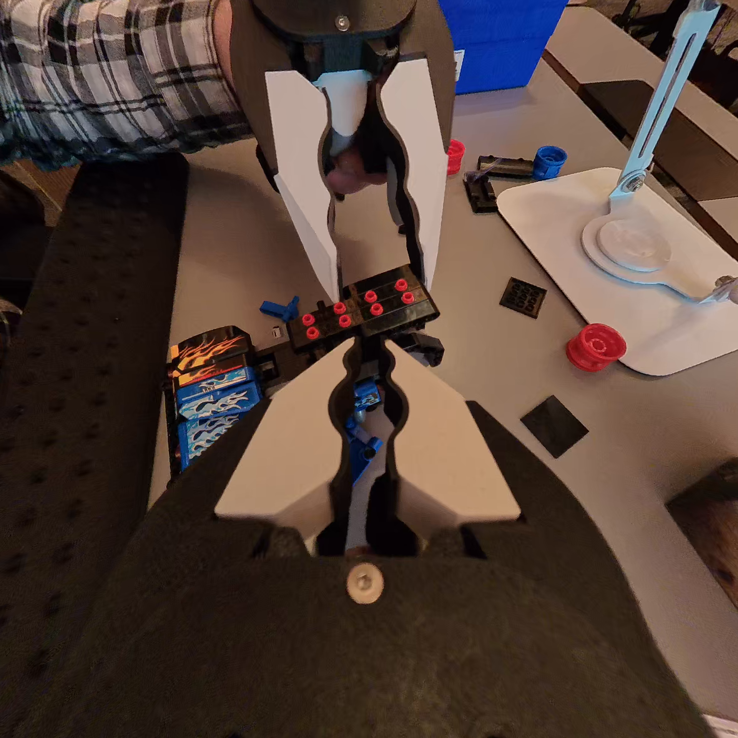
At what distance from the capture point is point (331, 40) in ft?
0.438

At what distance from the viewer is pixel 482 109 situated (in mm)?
400

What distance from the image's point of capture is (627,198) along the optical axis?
31.0cm

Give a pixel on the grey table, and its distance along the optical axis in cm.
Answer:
(499, 399), 22.2 cm

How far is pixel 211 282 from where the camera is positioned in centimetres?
26.6

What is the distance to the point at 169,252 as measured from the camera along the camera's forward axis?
269 mm

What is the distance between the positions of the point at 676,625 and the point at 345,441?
0.223 metres

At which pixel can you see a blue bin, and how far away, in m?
(499,44), 0.374 m

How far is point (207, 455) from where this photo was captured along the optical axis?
0.247 feet

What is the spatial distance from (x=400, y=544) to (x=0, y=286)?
554 mm

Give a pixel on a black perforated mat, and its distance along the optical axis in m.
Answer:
(100, 319), 0.223 m

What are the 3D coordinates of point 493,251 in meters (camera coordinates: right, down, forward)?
(0.116, -0.110, 0.288)

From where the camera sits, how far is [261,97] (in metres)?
0.134

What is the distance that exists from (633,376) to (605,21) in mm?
708

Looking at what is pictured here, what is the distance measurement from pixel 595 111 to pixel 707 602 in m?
0.552

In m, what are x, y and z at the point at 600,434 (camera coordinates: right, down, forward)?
(0.158, 0.045, 0.211)

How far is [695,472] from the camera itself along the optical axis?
200 millimetres

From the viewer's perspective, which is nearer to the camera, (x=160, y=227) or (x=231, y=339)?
(x=231, y=339)

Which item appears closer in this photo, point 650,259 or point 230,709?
point 230,709

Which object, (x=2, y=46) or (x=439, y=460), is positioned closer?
(x=439, y=460)
